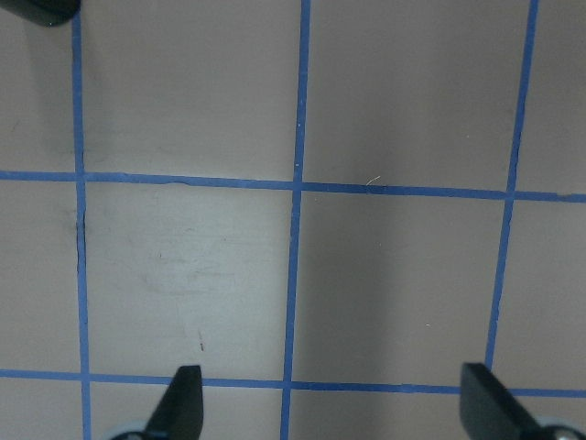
pixel 487,106 camera distance: 0.47 m
pixel 287,107 z-depth: 0.46 m
camera depth of pixel 412,110: 0.46 m
pixel 494,25 depth value: 0.45 m
estimated 3D distance, pixel 287,107 to pixel 412,110: 0.14 m
pixel 494,25 to pixel 487,106 straight line: 0.09 m
pixel 396,356 camera distance: 0.51 m
